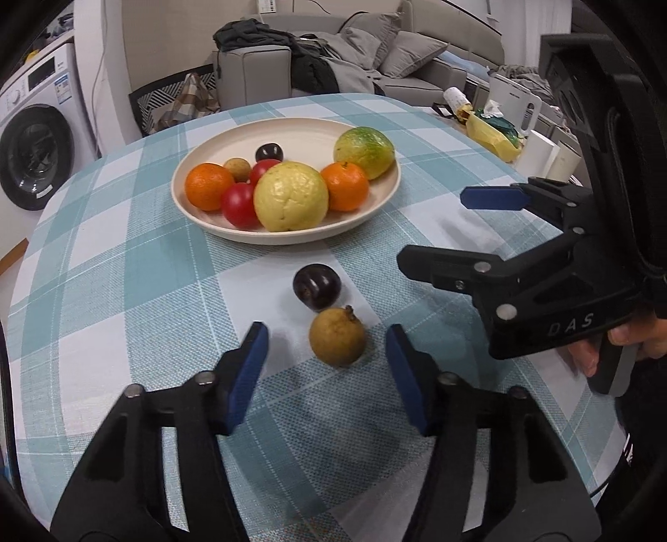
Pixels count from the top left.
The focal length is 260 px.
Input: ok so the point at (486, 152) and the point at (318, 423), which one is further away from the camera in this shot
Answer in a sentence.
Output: The point at (486, 152) is more distant.
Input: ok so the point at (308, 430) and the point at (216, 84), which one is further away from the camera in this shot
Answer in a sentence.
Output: The point at (216, 84) is more distant.
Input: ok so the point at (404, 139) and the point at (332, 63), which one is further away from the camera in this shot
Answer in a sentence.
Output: The point at (332, 63) is more distant.
